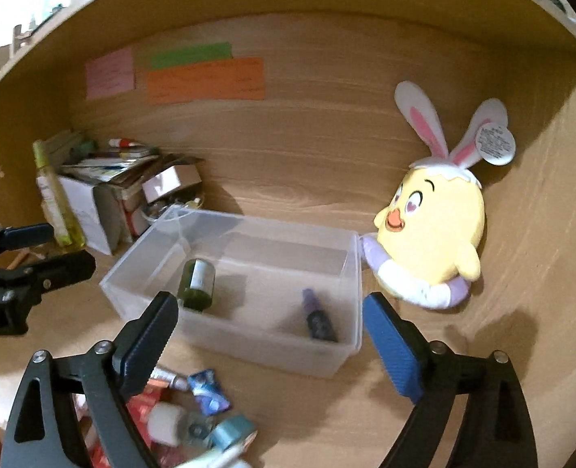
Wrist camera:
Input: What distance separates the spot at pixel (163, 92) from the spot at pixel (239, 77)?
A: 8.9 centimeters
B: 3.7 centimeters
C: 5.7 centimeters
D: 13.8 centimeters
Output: D: 13.8 centimeters
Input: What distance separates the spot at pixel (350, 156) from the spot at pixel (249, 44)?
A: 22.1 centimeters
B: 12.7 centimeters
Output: A: 22.1 centimeters
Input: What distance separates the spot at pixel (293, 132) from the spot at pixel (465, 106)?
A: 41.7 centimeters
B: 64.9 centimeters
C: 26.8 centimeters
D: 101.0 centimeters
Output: C: 26.8 centimeters
